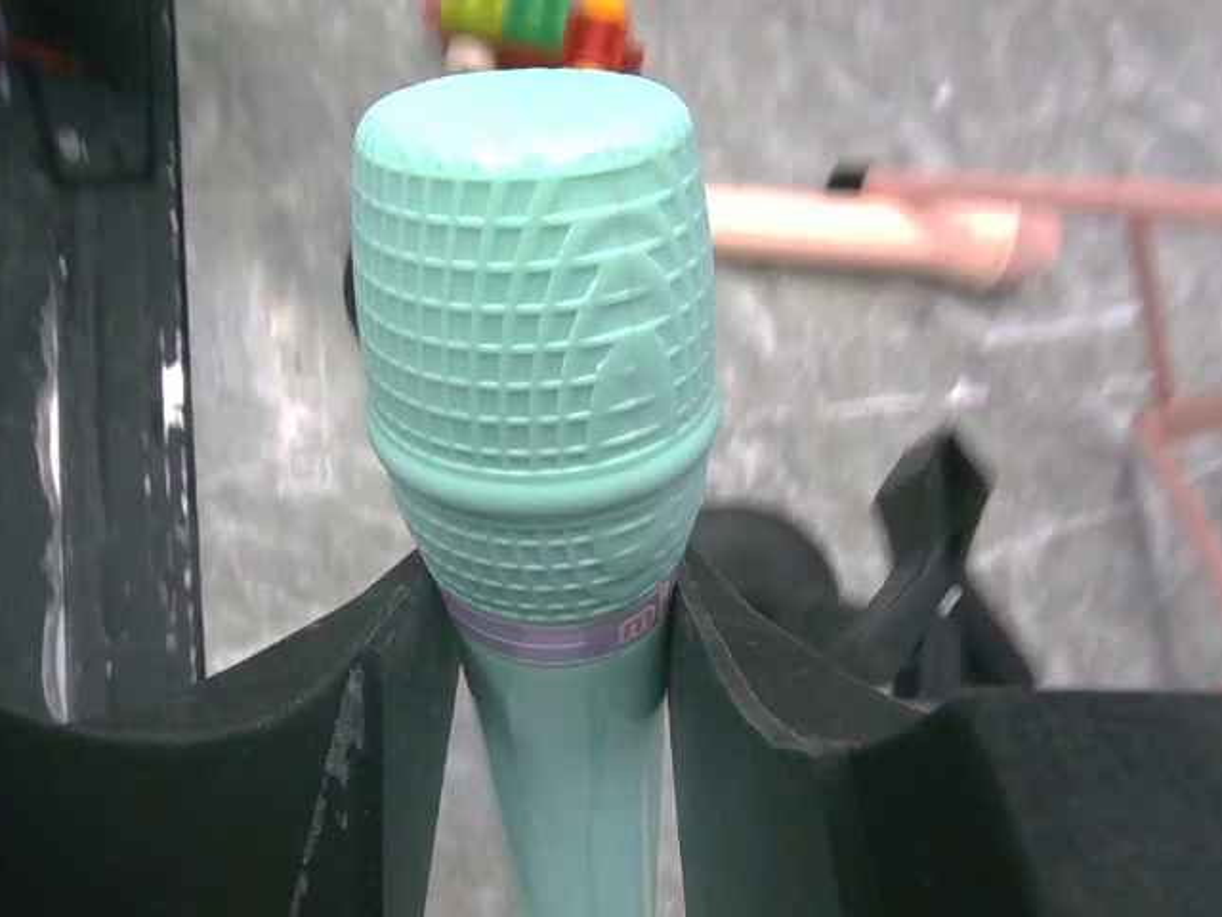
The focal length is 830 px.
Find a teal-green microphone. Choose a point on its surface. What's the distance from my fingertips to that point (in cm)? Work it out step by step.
Where the fingertips would meet: at (561, 559), depth ≈ 14.9 cm
Teal-green microphone: at (529, 209), depth ≈ 7.7 cm
Ahead = object depth − fingertip depth = 7.7 − 14.9 = -7.2 cm
Right of the fingertips ≈ 0.0 cm
Down from the fingertips ≈ -4.2 cm
Distance = √(ahead² + right² + down²) = √((-7.2)² + 0.0² + (-4.2)²) = 8.3 cm
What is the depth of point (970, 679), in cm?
22.2
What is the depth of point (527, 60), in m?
0.442
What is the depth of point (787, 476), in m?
0.449
